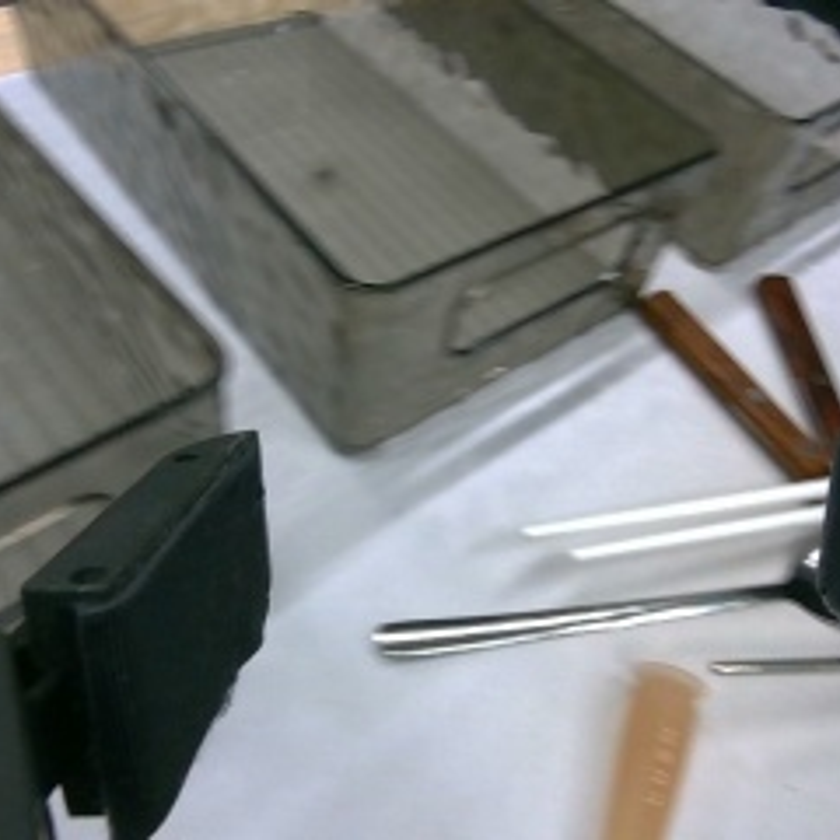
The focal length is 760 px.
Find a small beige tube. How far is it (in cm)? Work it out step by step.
Location: (670, 691)
Edges: (621, 748), (685, 764)
Size in pixels = sqrt((685 - 621)**2 + (764 - 748)**2) = 66 px
Real size ~ 1.7 cm
Distance from the camera = focal length * real size / size in pixels = 760 * 1.7 / 66 = 19.6 cm
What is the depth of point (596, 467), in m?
0.265
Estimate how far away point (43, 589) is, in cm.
6.3
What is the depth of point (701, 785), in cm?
20.6
